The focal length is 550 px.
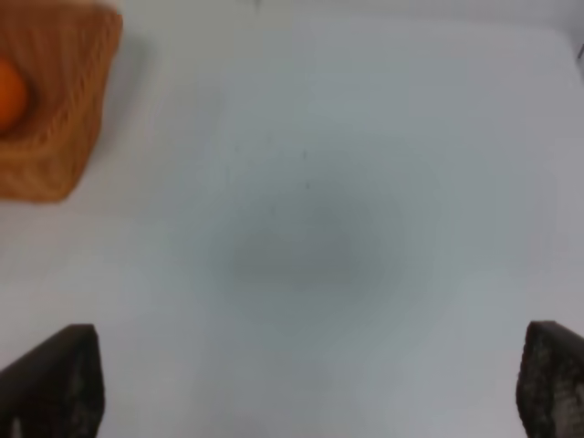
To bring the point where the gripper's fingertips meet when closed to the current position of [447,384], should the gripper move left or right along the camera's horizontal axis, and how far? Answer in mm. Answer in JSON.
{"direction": "right", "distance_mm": 106}

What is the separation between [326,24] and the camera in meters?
0.680

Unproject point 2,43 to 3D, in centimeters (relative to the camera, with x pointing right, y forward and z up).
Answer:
(-27.4, 52.7, 16.6)

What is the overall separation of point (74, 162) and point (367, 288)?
26.3cm

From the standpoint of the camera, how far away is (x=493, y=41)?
665mm

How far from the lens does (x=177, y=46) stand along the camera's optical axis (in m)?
0.643

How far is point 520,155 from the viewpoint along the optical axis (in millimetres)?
544

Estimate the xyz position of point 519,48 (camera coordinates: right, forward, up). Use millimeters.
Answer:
(264, 657, 200)

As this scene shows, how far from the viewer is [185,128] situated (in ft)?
1.826

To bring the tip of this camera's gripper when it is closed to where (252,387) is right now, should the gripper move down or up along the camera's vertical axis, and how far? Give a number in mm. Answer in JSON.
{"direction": "down", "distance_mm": 88}

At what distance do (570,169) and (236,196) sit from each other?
12.51 inches

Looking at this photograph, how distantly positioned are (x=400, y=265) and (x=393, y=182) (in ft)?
0.301

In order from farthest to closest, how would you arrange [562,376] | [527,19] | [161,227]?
[527,19], [161,227], [562,376]

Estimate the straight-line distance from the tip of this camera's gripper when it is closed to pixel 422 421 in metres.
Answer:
0.293

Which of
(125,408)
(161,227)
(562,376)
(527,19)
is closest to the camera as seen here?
(562,376)

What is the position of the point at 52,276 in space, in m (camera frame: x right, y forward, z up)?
(-0.191, 0.445, -0.045)

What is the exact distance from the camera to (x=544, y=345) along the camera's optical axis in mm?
121

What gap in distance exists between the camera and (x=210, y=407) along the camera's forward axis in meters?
0.382

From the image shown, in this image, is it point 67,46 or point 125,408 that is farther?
point 67,46

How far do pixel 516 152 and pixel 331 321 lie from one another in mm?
266

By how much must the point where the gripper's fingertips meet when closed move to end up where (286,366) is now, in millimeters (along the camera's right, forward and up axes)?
(-8, 282, -76)

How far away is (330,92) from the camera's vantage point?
598 millimetres

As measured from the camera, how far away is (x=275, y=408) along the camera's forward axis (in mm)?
383

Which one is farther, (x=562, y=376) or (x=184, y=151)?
(x=184, y=151)

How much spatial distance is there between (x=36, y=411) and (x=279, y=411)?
0.301 metres

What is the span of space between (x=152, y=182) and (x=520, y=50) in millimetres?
449
